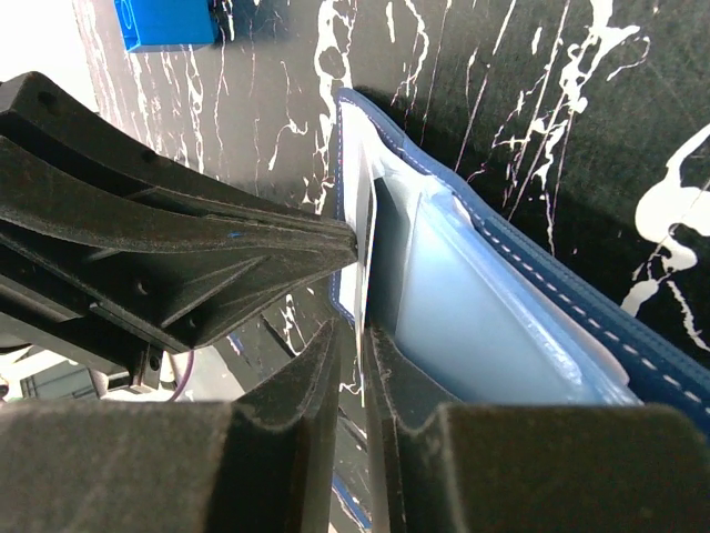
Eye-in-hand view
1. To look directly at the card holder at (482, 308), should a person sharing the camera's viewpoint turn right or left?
right
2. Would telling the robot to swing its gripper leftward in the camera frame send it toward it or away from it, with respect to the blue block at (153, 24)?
toward it
